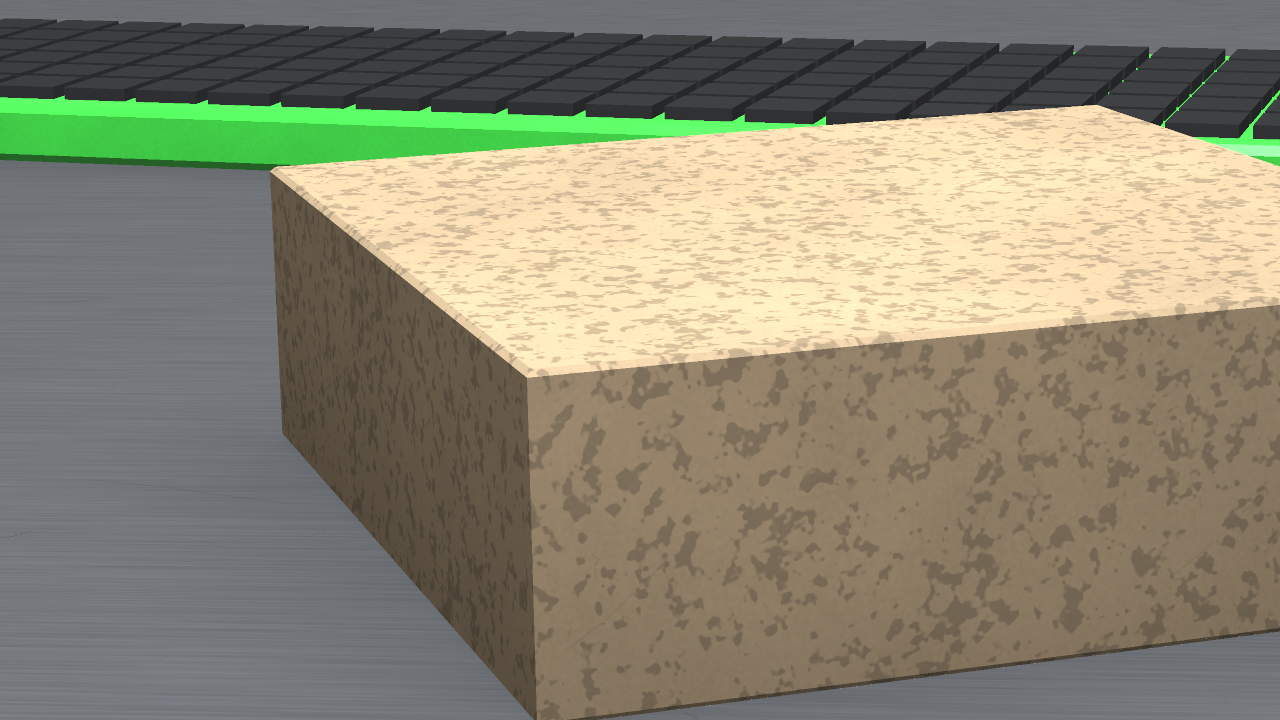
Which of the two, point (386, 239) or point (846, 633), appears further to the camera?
point (386, 239)

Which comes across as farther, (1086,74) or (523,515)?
(1086,74)

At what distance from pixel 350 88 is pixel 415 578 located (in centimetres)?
34.6

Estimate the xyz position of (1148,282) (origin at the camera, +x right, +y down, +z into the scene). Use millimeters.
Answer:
(67, -10, 435)

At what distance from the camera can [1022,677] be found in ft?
1.378

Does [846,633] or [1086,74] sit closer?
[846,633]

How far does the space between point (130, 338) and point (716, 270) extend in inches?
7.77

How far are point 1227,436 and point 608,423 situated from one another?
8.4 cm

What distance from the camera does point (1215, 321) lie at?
422 millimetres

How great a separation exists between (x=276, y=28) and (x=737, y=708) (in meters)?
0.515

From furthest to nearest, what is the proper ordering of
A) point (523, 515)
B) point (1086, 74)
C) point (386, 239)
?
point (1086, 74), point (386, 239), point (523, 515)

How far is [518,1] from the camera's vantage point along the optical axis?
1072 millimetres

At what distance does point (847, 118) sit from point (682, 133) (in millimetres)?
37

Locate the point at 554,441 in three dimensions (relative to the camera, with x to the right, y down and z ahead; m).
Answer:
(-0.010, 0.010, 0.397)

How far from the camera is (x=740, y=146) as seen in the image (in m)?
0.541

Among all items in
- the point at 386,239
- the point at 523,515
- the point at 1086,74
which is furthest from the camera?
the point at 1086,74

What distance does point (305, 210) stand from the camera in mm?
508

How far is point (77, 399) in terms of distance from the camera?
1.872 feet

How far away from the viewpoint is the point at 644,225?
47.9 centimetres

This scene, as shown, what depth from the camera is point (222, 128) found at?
78.1cm

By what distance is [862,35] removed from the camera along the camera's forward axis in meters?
0.980

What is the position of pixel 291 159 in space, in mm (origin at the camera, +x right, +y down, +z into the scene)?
(-82, -47, 777)

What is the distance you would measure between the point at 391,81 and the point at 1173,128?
197 millimetres
